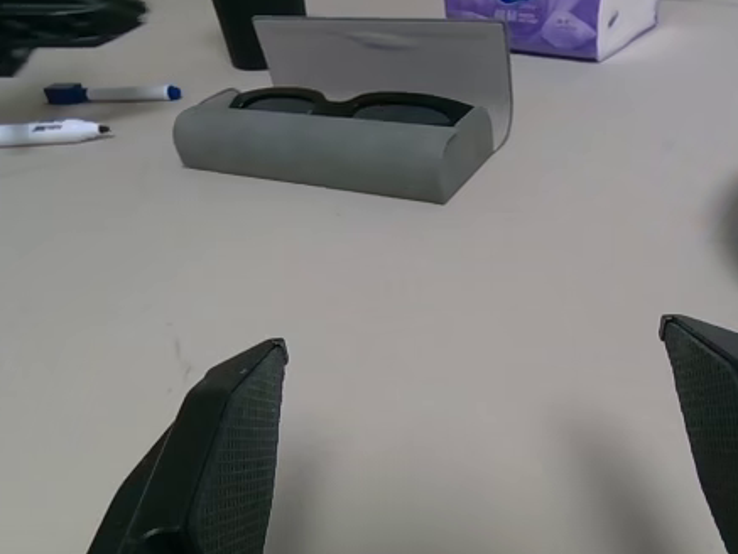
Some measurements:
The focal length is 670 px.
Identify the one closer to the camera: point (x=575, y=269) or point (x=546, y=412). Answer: That's point (x=546, y=412).
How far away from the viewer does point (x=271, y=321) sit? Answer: Looks like 9.4 in.
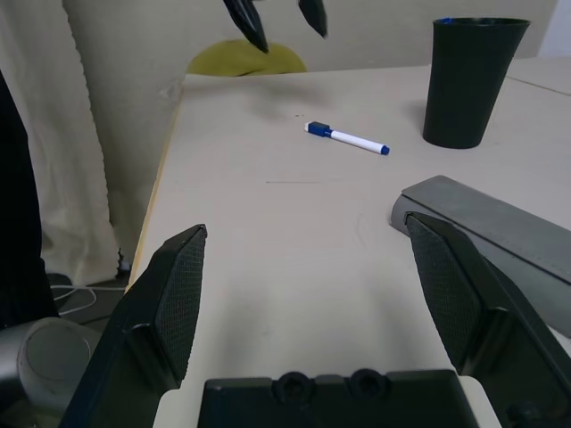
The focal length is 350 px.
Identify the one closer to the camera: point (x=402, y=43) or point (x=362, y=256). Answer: That's point (x=362, y=256).
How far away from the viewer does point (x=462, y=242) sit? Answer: Looks like 3.9 in.
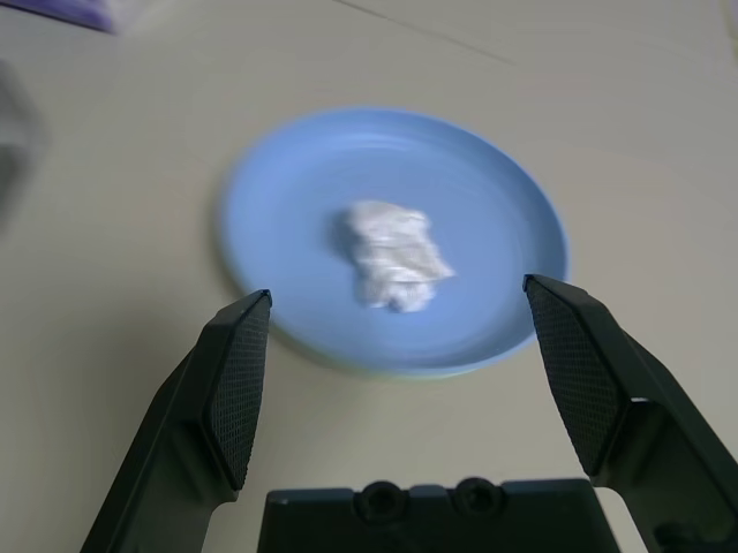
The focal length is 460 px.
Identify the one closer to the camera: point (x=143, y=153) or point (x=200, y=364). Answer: That's point (x=200, y=364).
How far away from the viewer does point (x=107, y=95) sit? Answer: Looks like 11.9 in.
